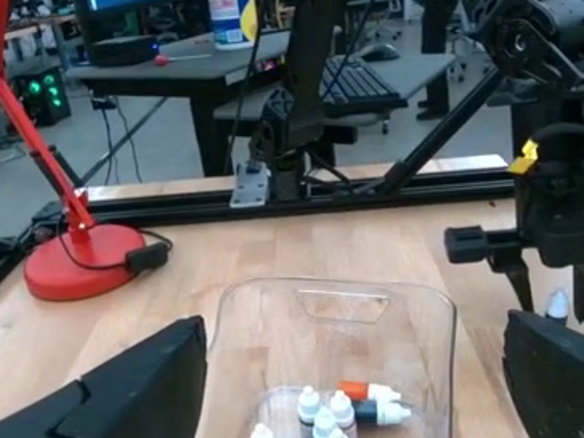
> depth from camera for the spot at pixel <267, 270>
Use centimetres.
~60.8 cm
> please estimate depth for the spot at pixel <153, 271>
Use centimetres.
~63.2 cm
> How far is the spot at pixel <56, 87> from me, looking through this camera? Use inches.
~175.3 in
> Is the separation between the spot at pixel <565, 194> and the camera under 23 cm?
no
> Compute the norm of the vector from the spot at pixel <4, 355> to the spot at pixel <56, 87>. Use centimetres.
~447.0 cm
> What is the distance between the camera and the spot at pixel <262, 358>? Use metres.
~0.472 m
